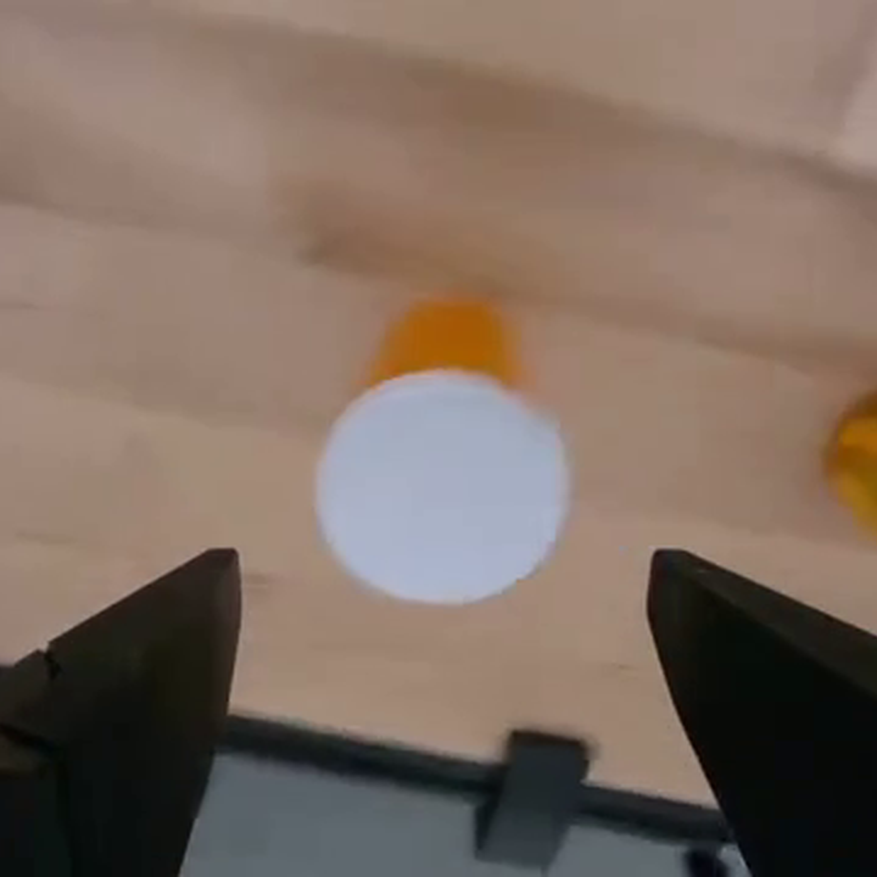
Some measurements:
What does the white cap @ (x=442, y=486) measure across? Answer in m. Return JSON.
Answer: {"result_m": 0.044}
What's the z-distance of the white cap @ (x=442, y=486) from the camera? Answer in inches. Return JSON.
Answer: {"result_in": 5.5}
